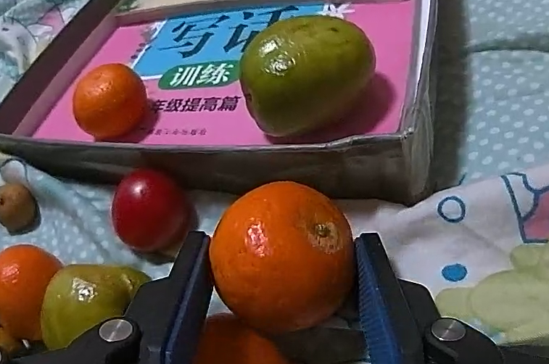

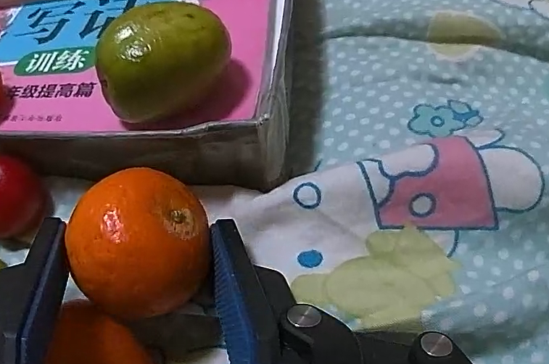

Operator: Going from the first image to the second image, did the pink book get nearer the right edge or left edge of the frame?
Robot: left edge
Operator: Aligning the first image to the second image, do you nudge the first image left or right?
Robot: left
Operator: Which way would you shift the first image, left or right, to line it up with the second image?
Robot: left
